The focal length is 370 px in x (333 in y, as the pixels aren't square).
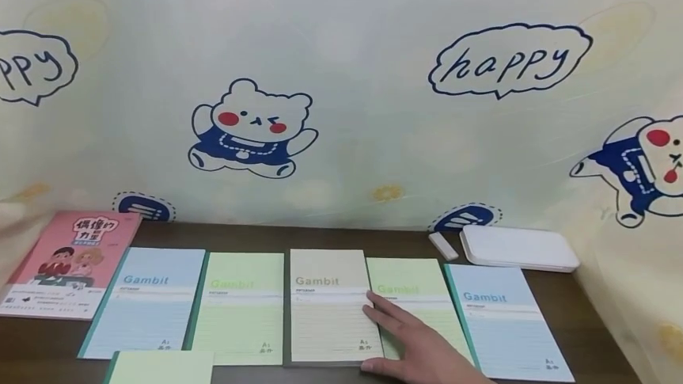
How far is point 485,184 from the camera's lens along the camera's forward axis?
0.696 meters

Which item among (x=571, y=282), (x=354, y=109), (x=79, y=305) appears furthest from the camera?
(x=571, y=282)

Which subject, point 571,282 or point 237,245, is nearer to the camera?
point 237,245

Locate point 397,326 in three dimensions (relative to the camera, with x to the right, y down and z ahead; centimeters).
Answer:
(8.1, 22.0, 58.1)

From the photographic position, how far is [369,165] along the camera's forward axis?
0.614 meters

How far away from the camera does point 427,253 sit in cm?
76.4

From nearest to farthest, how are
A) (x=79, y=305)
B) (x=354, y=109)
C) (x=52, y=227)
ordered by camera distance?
1. (x=354, y=109)
2. (x=79, y=305)
3. (x=52, y=227)

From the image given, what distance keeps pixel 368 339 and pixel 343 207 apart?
0.803 feet

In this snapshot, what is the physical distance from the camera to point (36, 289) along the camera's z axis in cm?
58.9

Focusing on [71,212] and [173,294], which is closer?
[173,294]

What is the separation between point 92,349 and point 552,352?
2.336ft

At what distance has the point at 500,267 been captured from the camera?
2.502 feet

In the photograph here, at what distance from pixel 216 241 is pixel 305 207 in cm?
18.8

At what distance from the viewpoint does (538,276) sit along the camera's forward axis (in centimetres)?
78.2

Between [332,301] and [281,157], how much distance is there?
0.276 m

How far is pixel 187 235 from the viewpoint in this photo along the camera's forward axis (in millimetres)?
710

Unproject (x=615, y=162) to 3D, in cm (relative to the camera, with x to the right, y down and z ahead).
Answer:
(44.4, -5.6, 65.7)

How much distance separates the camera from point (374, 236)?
30.71 inches

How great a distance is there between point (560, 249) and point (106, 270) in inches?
33.49

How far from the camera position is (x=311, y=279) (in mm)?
659

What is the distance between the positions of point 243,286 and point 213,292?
52 mm

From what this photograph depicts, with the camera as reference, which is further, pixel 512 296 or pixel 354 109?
pixel 512 296

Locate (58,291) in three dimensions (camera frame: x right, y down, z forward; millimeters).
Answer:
(-473, 187, 591)
